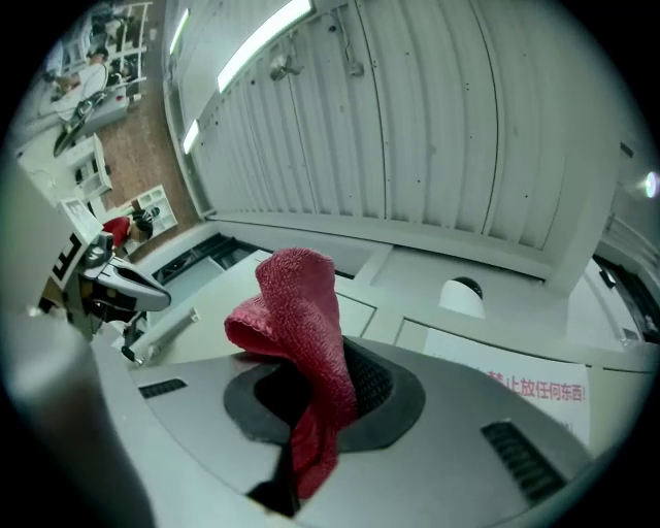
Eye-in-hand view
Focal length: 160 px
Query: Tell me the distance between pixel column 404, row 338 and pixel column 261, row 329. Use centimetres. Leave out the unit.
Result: 13
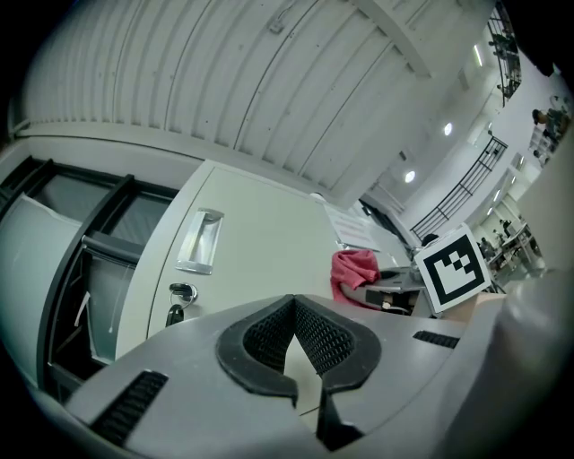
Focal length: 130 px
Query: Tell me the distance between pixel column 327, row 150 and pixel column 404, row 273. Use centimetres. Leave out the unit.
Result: 144
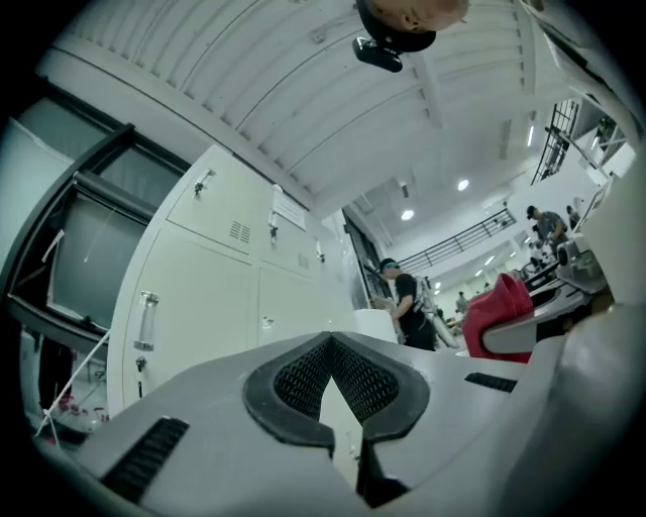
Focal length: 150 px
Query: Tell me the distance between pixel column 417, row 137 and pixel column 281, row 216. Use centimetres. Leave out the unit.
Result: 184
